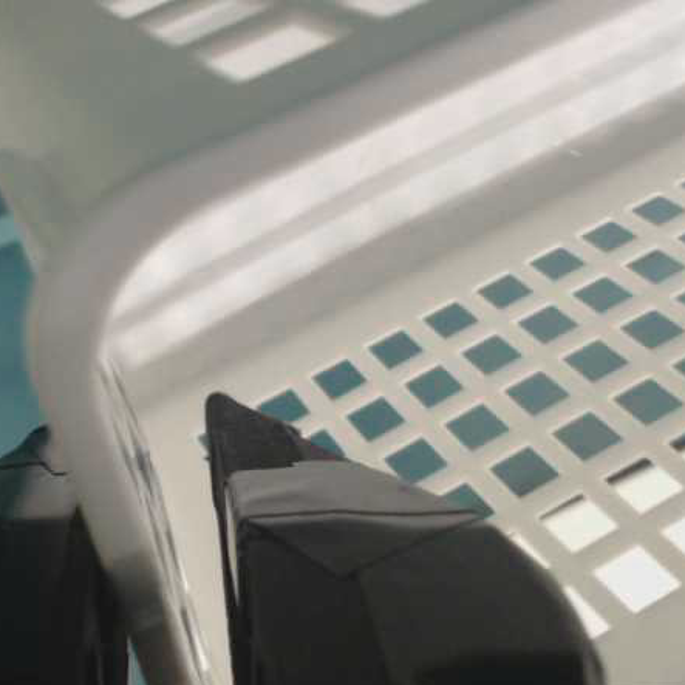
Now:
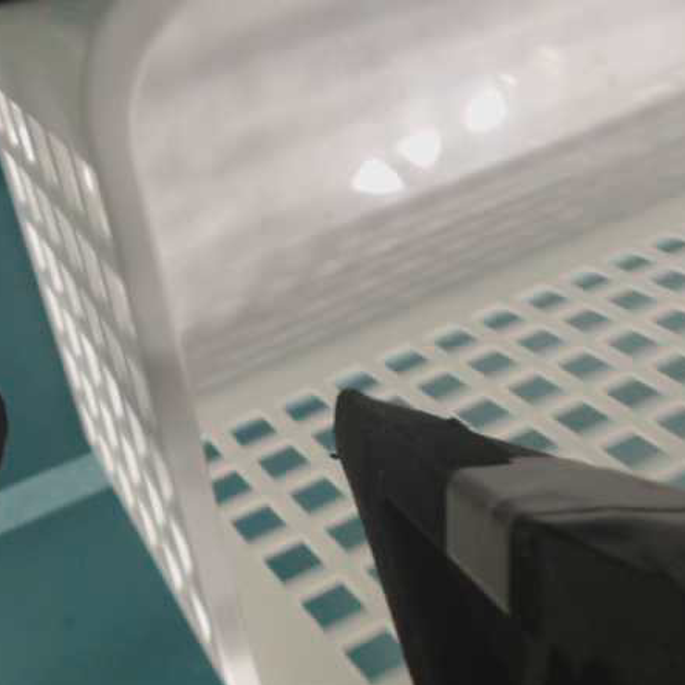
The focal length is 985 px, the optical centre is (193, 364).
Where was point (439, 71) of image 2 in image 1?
out of view
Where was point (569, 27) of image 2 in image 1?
out of view
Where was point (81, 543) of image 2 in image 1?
out of view
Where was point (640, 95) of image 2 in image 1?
out of view
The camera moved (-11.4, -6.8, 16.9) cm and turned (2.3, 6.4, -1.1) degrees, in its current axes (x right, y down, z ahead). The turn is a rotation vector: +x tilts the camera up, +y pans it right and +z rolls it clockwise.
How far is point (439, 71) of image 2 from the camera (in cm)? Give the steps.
Same point in image 1: out of view, so can't triangulate
Estimated depth: about 26.5 cm
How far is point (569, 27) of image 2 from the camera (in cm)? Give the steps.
Same point in image 1: out of view, so can't triangulate
Estimated depth: about 27.6 cm
